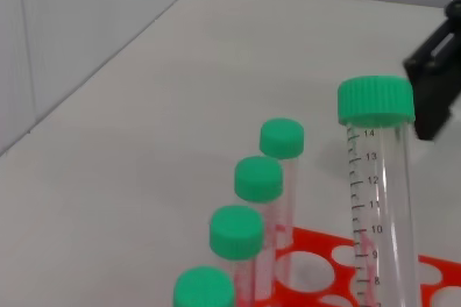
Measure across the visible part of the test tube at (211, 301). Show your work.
Physical size ≈ 2.0 cm
Opposite edges: (174, 301), (234, 301)
Size in pixels = 234 - 174 = 60 px
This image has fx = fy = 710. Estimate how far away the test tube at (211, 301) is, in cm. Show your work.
Depth = focal length × physical size / size in pixels = 710 × 2.0 / 60 = 23.7 cm
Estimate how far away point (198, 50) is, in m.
0.675
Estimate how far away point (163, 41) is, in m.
0.691
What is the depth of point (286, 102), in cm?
58.7
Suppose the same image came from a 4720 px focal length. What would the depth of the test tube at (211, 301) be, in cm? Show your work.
Depth = focal length × physical size / size in pixels = 4720 × 2.0 / 60 = 157.3 cm
